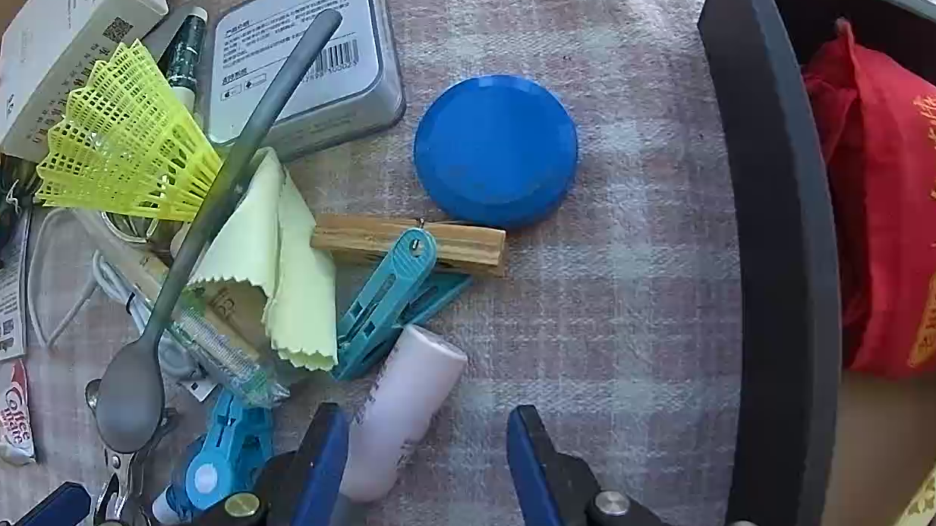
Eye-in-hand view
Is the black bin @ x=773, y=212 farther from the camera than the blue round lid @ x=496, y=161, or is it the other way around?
the blue round lid
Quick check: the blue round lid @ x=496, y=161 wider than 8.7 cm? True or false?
false
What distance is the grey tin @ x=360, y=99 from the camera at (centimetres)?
13.3 cm
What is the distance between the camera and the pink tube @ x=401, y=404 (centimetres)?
12.3 cm
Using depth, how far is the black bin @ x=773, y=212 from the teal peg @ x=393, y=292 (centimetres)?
10.3 cm
